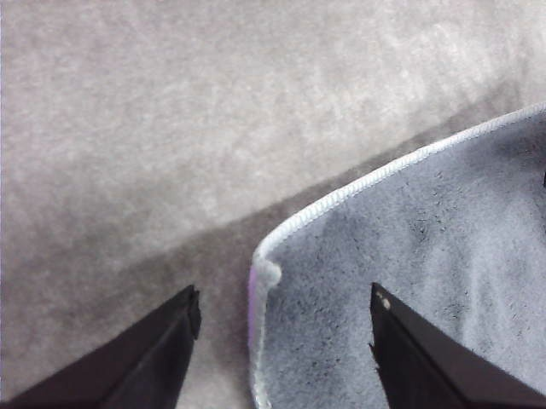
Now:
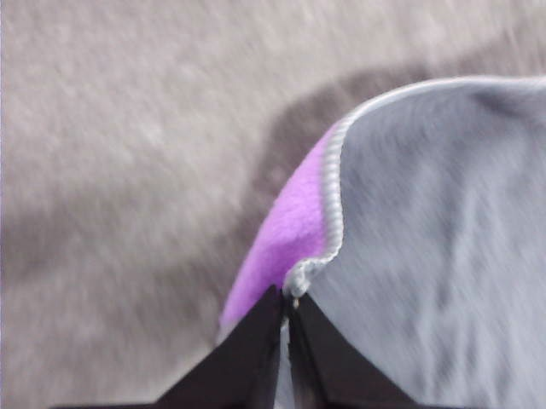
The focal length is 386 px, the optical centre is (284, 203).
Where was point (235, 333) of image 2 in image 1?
on the gripper
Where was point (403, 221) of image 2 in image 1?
[416, 297]
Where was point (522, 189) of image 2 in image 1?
[521, 273]
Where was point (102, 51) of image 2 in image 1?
[176, 140]
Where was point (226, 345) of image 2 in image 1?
on the gripper
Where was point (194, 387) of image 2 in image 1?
on the gripper
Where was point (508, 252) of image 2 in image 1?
[511, 333]
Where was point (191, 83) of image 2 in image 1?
[243, 168]
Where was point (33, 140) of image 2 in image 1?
[113, 210]
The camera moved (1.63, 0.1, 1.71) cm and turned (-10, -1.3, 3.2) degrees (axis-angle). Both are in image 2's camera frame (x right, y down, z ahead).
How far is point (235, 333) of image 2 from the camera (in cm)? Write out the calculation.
Same point in image 1: it moves with the camera, so can't triangulate
Depth by eye ≈ 9.1 cm
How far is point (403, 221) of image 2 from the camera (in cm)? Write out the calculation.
Same point in image 1: (416, 297)
Lens distortion: small
Corrected for the turn = (416, 297) rotated by (10, 1.3, -3.2) degrees = (426, 221)
Shift in x = 426 - 403 = 23 px
Pixels from centre = 426 - 284 = 142 px
Depth = (focal length · move right - pixels from centre · move ahead) / shift = (386 · 1.63 - 142 · 1.71) / 23 = (629.18 - 242.82) / 23 = 386.36 / 23 = 16.8 cm
